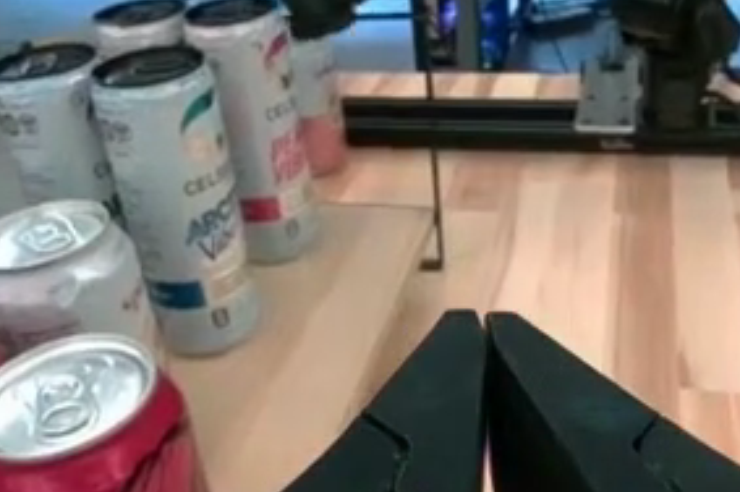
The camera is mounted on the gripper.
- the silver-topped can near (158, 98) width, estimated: 5.3 centimetres.
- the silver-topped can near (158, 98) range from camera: 39.1 centimetres.
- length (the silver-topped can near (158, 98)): 16.1 centimetres.
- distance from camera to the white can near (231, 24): 47.4 centimetres.
